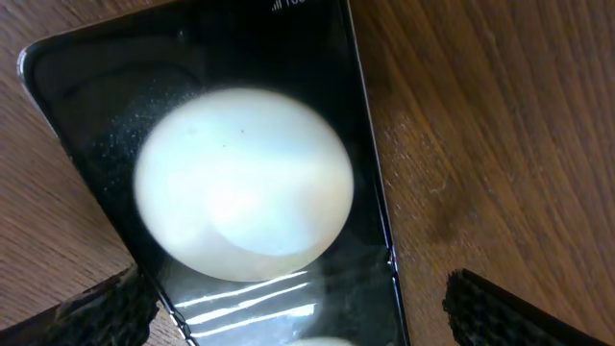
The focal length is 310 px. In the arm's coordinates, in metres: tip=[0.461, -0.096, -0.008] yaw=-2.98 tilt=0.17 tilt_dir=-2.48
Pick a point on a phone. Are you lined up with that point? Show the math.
Phone: at (110, 73)
Where the gripper would land: (303, 279)
Error right in the picture ≈ -0.046 m
Error up in the picture ≈ 0.062 m
Picture right, in the arm's axes = (cos(yaw), sin(yaw)) = (cos(-2.98), sin(-2.98)) = (-0.987, -0.161)
Picture up, in the arm's axes = (-sin(yaw), cos(yaw)) = (0.161, -0.987)
Move = error right · picture right + error up · picture up = -0.046 · (-0.987, -0.161) + 0.062 · (0.161, -0.987) = (0.055, -0.054) m
New position = tip + move = (0.461, -0.096) + (0.055, -0.054) = (0.516, -0.150) m
Length of the move = √(0.055² + (-0.054)²) = 0.077 m
Lined up (within 0.02 m)? 0.077 ≥ 0.02, so no
